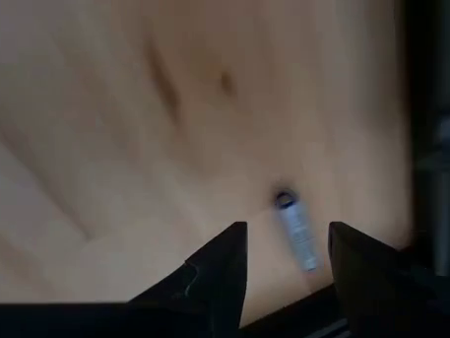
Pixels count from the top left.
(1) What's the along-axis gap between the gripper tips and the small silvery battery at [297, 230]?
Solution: The small silvery battery at [297, 230] is 3.3cm ahead.
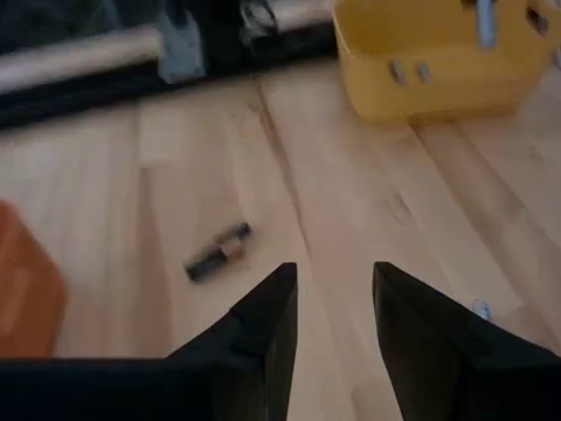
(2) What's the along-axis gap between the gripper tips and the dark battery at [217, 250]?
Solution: The dark battery at [217, 250] is 17.4cm ahead.
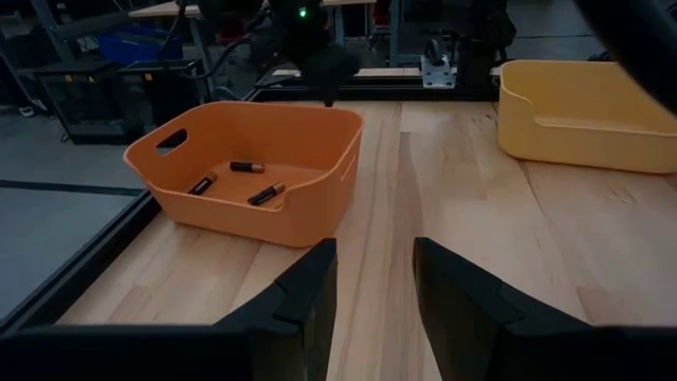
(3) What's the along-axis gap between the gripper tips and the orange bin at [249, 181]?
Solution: The orange bin at [249, 181] is 27.9cm ahead.
